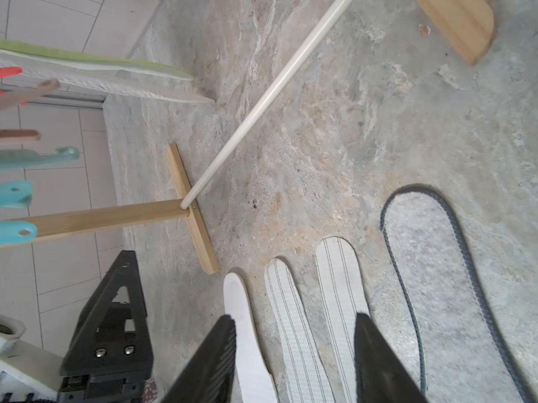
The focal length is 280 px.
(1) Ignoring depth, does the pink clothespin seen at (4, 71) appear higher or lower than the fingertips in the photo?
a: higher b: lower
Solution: a
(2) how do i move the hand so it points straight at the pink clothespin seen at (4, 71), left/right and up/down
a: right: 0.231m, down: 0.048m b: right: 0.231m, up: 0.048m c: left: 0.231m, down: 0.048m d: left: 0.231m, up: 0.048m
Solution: d
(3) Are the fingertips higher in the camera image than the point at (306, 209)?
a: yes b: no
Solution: b
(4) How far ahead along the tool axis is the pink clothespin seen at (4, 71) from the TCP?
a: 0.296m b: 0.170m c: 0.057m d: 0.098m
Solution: b
